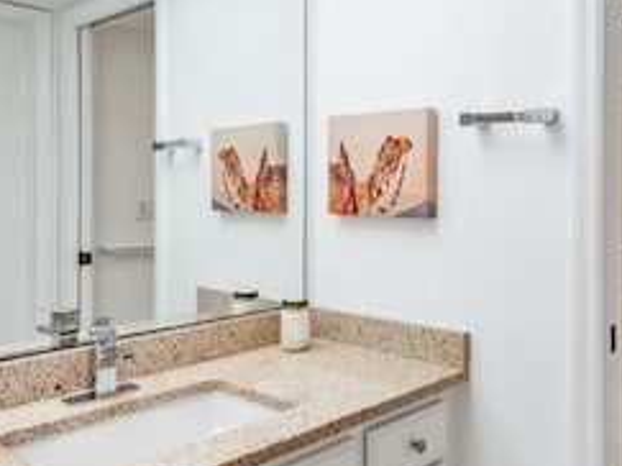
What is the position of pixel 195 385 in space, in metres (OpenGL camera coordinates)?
(-0.26, -0.37, -1.67)

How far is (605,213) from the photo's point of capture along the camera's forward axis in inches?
54.4

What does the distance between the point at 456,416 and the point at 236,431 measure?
2.13 ft

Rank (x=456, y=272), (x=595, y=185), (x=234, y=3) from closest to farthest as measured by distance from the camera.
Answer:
(x=595, y=185) < (x=456, y=272) < (x=234, y=3)

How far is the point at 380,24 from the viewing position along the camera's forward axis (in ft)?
5.92

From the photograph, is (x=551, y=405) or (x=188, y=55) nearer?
(x=551, y=405)

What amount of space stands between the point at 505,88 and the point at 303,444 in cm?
95

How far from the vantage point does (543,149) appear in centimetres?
146

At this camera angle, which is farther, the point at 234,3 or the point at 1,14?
the point at 234,3

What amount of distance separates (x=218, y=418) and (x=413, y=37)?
112 cm

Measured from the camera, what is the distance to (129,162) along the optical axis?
1.87 meters

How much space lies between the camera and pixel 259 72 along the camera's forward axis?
2.03 metres

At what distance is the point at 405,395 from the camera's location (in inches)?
58.4

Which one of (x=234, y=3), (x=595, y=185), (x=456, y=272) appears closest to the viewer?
(x=595, y=185)

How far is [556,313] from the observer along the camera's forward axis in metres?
1.46

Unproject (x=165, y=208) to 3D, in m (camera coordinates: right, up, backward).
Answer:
(-0.40, 0.08, -1.94)

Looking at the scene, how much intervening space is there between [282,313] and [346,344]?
0.69 feet

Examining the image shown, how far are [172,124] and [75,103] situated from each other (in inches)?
11.9

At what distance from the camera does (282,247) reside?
2.07 metres

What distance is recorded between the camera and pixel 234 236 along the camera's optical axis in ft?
6.74

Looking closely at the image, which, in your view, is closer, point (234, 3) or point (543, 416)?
point (543, 416)

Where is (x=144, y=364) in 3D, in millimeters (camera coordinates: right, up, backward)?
(-404, -330, -1752)

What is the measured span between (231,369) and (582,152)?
3.48 feet
